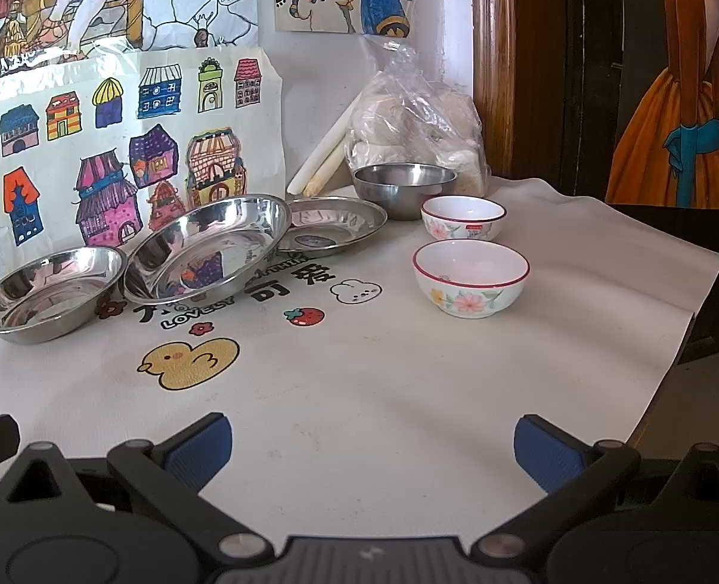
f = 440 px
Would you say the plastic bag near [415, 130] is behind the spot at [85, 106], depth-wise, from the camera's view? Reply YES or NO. YES
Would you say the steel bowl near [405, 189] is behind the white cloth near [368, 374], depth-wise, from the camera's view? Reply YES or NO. YES
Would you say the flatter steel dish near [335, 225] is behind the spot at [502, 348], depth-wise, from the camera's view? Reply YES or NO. YES
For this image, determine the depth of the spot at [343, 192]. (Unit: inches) It's 24.5 inches away.
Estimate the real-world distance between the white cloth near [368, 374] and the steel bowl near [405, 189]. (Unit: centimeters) Somewhere around 27.3 centimeters.
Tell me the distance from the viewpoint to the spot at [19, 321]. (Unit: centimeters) Roughly 31.0 centimeters from the viewpoint.
